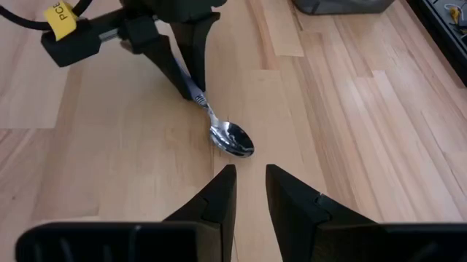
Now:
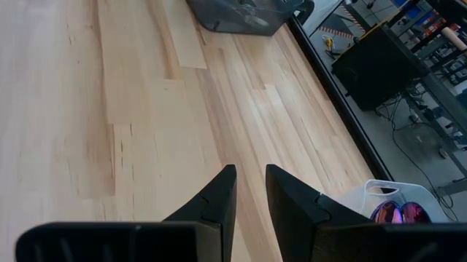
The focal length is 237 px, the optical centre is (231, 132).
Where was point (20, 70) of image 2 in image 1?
[140, 67]
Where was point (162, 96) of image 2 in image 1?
[258, 87]
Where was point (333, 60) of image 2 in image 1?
[461, 35]
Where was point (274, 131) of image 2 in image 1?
[384, 126]
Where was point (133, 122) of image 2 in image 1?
[230, 114]
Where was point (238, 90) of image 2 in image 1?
[340, 79]
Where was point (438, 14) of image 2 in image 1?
out of view
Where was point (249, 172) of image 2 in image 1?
[353, 174]
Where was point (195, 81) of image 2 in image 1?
[291, 71]
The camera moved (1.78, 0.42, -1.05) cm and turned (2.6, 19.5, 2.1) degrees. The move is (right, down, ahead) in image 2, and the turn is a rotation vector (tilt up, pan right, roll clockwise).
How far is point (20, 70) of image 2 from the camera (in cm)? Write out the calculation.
In image 1: (140, 67)
Lens distortion: small
With the camera's turn undone = (140, 67) rotated by (-2.6, -19.5, -2.1) degrees = (28, 71)
Parallax in x = 28 − 20 = 8 px, too small to triangulate
Estimated depth ≈ 22.2 cm
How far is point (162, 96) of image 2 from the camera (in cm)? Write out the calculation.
In image 1: (258, 87)
Lens distortion: small
With the camera's turn undone = (258, 87) rotated by (-2.6, -19.5, -2.1) degrees = (175, 98)
Parallax in x = 175 − 162 = 13 px
Pixels from centre = 175 − 231 = -56 px
Depth = (focal length × move right − pixels from centre × move ahead) ÷ parallax = (237 × 1.78 − (-56) × (-1.05)) ÷ 13 = (421.86 − 58.8) ÷ 13 = 363.06 ÷ 13 = 27.9 cm
